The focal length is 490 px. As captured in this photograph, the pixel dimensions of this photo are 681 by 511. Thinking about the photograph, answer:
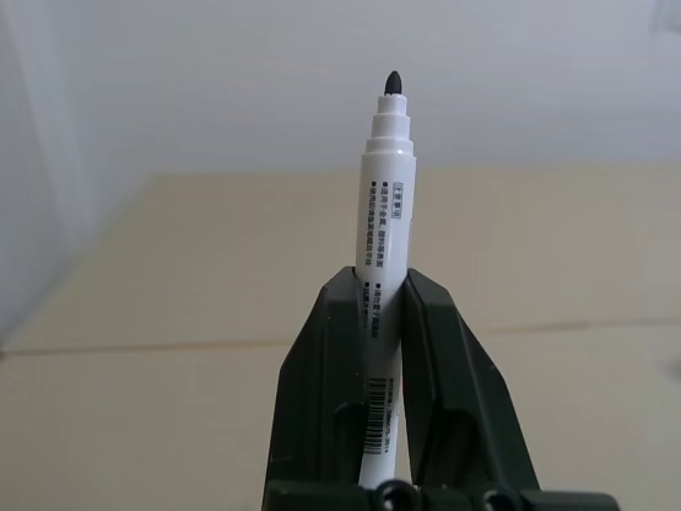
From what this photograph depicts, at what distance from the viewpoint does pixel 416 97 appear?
2.664ft

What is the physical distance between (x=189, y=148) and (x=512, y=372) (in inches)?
25.10

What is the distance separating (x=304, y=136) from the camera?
0.82m

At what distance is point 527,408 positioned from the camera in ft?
1.13

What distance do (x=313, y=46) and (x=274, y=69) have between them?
0.236ft

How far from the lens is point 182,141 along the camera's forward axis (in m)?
0.80

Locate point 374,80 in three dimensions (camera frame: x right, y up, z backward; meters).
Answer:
(0.056, 0.286, -0.794)

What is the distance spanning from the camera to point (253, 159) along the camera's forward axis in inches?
32.43

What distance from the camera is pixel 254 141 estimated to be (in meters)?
0.81

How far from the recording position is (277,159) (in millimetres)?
828

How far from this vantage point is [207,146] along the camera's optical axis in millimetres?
810

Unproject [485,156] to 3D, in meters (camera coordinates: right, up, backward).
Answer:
(0.255, 0.174, -0.861)

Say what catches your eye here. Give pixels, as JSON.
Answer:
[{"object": "white marker", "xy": [384, 220]}]
